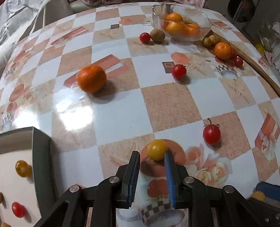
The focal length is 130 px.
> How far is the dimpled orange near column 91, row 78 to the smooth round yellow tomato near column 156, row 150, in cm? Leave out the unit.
11.2
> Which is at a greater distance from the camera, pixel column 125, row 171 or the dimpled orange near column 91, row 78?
dimpled orange near column 91, row 78
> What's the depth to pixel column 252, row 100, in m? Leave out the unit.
0.172
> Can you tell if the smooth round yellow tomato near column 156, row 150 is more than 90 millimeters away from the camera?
yep
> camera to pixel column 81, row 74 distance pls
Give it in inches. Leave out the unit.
5.9
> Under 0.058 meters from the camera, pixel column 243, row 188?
nope
